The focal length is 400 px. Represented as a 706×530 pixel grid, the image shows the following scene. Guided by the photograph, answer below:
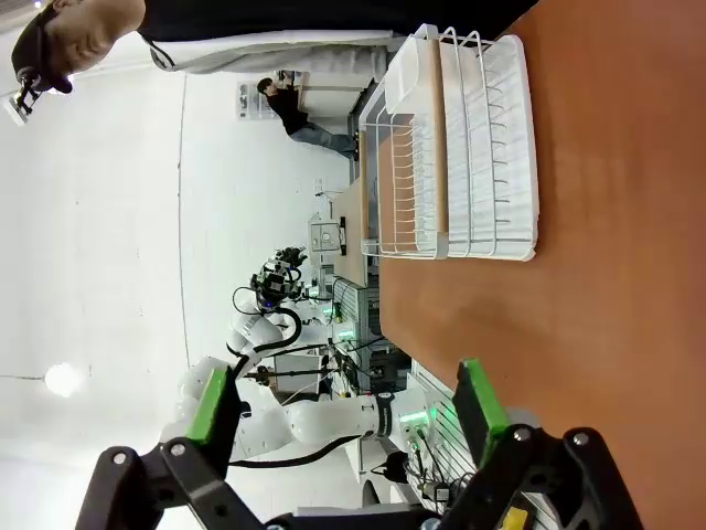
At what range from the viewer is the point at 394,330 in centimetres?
125.5

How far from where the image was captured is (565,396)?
0.434 m

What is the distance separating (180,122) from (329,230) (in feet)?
5.245

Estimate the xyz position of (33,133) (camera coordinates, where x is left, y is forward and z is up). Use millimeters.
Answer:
(2953, 2665, 1288)

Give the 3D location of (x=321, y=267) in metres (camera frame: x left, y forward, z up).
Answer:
(0.248, 3.072, 0.039)

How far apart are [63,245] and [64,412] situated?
4.874 feet

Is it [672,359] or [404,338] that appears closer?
[672,359]

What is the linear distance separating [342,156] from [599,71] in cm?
305.0

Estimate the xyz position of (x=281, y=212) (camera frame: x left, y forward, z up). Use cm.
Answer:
(58.2, 317.2, 48.7)

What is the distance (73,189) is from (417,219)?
3.186 meters

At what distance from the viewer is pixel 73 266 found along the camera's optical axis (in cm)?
279.3

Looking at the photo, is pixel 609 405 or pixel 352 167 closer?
pixel 609 405

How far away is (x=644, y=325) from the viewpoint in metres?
0.312

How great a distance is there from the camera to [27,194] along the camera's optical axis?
266.8cm

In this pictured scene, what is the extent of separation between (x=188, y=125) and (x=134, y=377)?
2155 millimetres

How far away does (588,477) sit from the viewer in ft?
0.239

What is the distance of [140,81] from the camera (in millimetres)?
2910

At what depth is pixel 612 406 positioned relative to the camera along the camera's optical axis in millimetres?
347

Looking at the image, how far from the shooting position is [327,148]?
324.5 centimetres

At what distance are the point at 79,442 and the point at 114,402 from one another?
0.581m

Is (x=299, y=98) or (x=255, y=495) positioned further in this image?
(x=299, y=98)

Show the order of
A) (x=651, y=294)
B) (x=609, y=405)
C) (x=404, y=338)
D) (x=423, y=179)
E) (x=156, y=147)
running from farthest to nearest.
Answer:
(x=156, y=147) → (x=404, y=338) → (x=423, y=179) → (x=609, y=405) → (x=651, y=294)

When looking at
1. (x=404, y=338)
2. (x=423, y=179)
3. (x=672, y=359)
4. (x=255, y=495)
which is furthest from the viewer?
(x=255, y=495)
